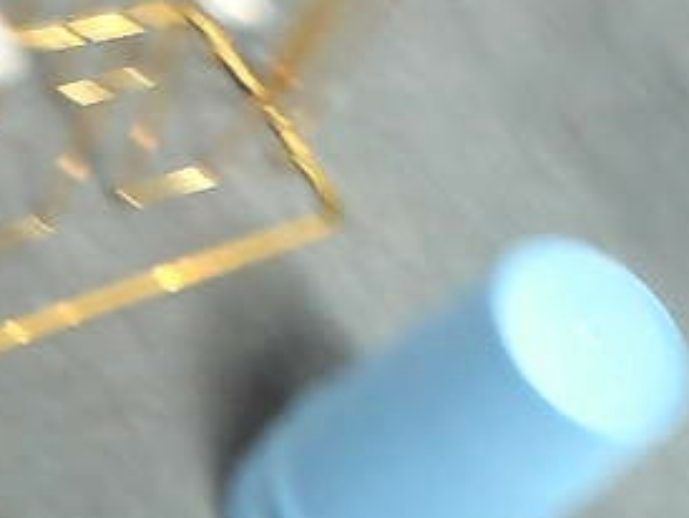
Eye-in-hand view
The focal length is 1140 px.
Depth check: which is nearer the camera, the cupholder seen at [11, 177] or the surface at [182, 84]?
The cupholder seen at [11, 177]
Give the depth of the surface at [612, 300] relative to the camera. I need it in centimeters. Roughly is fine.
Around 32 centimeters
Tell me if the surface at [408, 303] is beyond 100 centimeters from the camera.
No
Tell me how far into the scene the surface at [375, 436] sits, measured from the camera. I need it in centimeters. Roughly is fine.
Around 33 centimeters
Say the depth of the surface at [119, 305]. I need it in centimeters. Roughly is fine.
Around 43 centimeters
